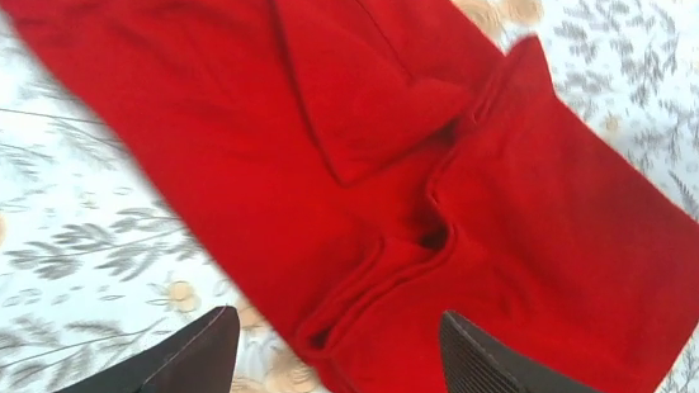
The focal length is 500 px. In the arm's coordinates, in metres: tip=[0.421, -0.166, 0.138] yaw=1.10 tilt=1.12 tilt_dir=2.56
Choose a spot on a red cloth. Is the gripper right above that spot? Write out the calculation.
Red cloth: pixel (381, 173)
Going straight down, the gripper lands at: (288, 344)
Gap right in the image: about 0.048 m
Gap up in the image: about 0.095 m
Image right, in the arm's axes = (cos(yaw), sin(yaw)) = (cos(1.10), sin(1.10)) = (0.454, 0.891)
Image up, in the arm's axes = (-sin(yaw), cos(yaw)) = (-0.891, 0.454)
Move = gap right * image right + gap up * image up = 0.048 * (0.454, 0.891) + 0.095 * (-0.891, 0.454) = (-0.063, 0.086) m
Target = tip + move = (0.421, -0.166) + (-0.063, 0.086) = (0.358, -0.080) m
Length of the move = sqrt((-0.063)^2 + 0.086^2) = 0.107 m
Lined up (within 0.02 m)? 0.107 >= 0.02, so no
